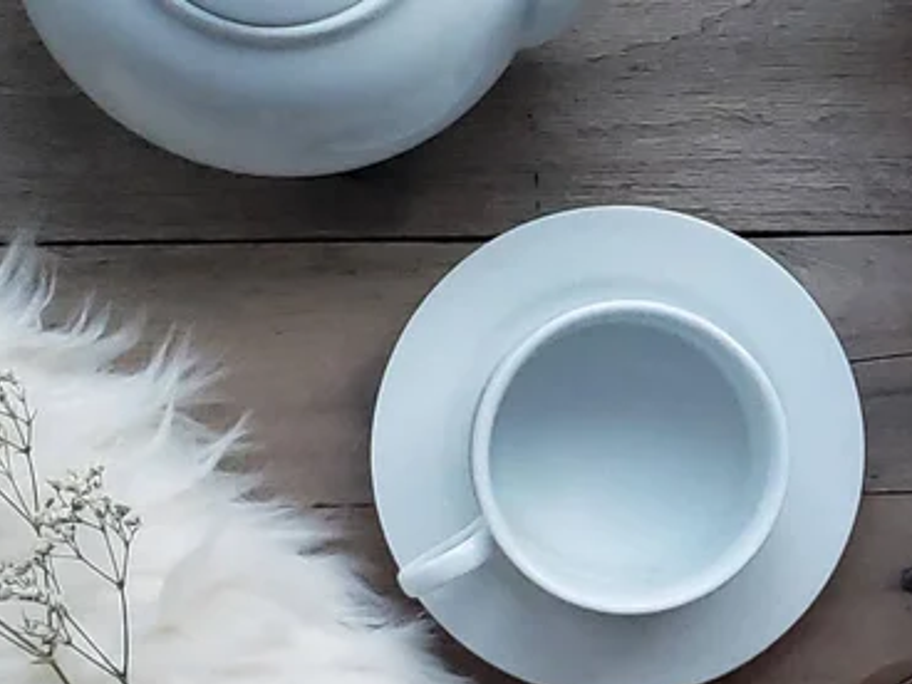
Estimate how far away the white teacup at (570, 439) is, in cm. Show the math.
Opposite edges: (404, 590), (769, 380)
True span ≈ 18.1 cm
Apparent span = √((769 - 404)² + (590 - 380)²) = 421 px
Focal length ≈ 1830 px
Distance = focal length × true span / apparent span = 1830 × 18.1 / 421 = 78.7 cm
